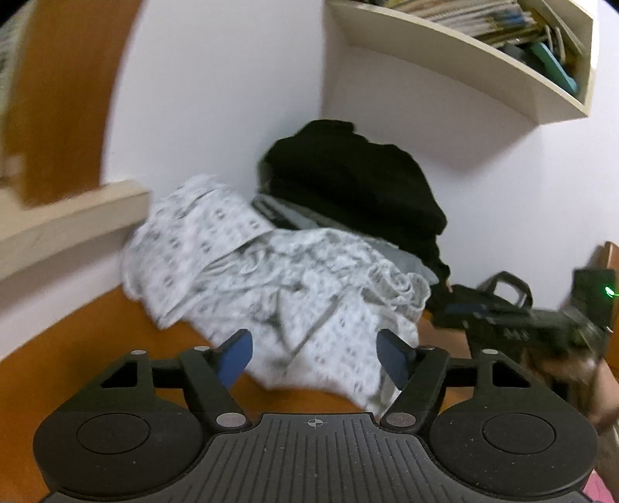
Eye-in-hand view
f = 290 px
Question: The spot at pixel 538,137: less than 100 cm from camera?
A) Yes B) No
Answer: A) Yes

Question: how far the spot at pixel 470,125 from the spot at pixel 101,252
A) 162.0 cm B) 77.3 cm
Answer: B) 77.3 cm

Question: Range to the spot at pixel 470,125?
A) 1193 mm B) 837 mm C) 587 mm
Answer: C) 587 mm

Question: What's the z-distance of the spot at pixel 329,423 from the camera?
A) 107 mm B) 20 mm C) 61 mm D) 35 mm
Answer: C) 61 mm

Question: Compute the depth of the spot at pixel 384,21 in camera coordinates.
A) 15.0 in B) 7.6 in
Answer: A) 15.0 in

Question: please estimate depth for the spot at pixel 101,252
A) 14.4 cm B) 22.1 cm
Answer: B) 22.1 cm

